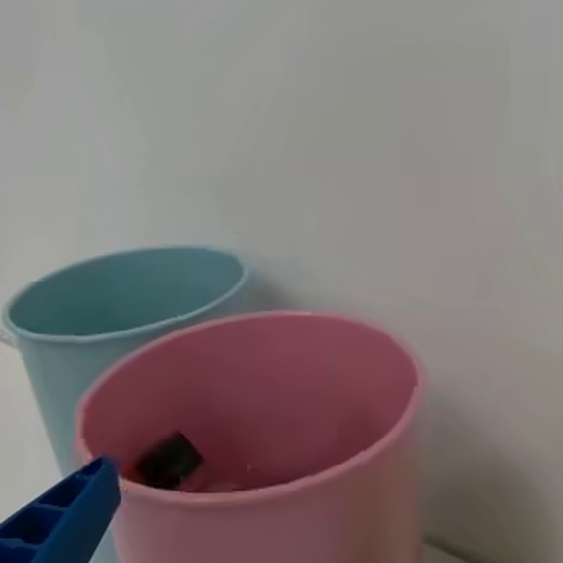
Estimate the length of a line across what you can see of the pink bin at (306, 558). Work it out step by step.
True span ≈ 13.8 cm
Edge pixels: (124, 560), (420, 558)
Span in pixels = sqrt((420 - 124)^2 + (560 - 558)^2) = 296 px
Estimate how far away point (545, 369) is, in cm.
38.8
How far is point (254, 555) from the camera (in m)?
0.246
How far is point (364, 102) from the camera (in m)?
0.394
